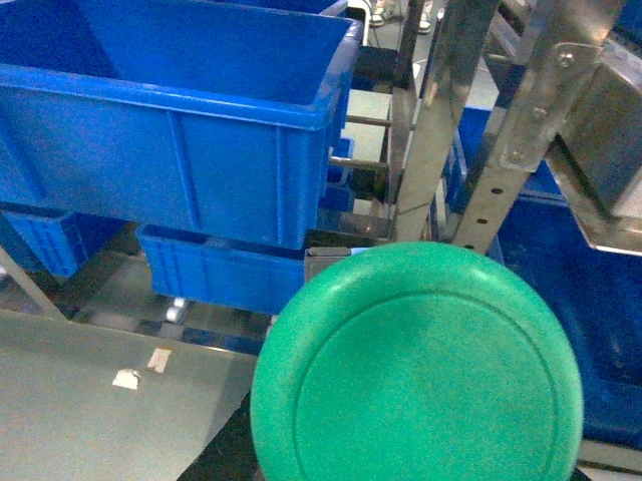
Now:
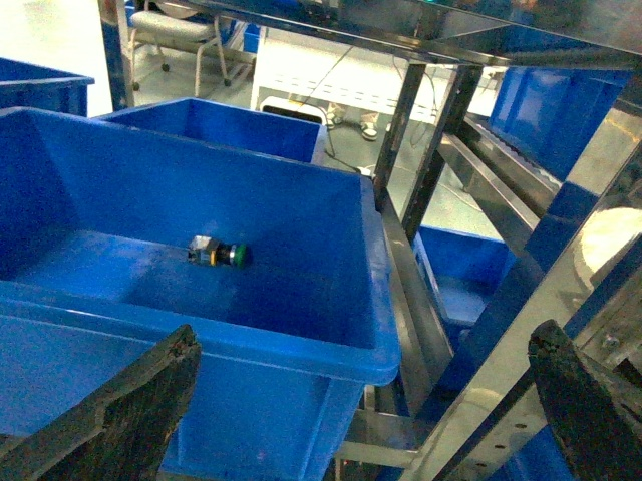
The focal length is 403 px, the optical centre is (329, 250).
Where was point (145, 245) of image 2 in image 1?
hidden
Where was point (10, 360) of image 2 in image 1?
[71, 139]
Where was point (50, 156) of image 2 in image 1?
[94, 34]
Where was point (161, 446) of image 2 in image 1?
on the gripper
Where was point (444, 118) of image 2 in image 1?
out of view
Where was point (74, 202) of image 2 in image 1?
[120, 76]
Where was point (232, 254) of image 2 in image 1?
hidden
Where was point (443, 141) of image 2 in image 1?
out of view
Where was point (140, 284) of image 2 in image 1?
hidden
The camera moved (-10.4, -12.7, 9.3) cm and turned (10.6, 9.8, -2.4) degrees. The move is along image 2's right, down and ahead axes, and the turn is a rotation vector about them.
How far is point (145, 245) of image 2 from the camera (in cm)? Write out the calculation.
In image 1: hidden, so can't triangulate
Depth ≈ 59.8 cm
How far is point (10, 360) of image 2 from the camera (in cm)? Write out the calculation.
In image 1: (71, 139)
Lens distortion: small
Without the rotation = (71, 139) rotated by (-10.6, -9.8, 2.4) degrees = (-22, 194)
Disparity in y = 194 − 360 = -166 px
Pixels from centre = 194 − 250 = -56 px
Depth = (focal length × move down − pixels from centre × move ahead) ÷ disparity = (403 × (-12.7) − (-56) × 9.3) ÷ (-166) = (-5118.1 − (-520.8)) ÷ (-166) = -4597.3 ÷ (-166) = 27.7 cm
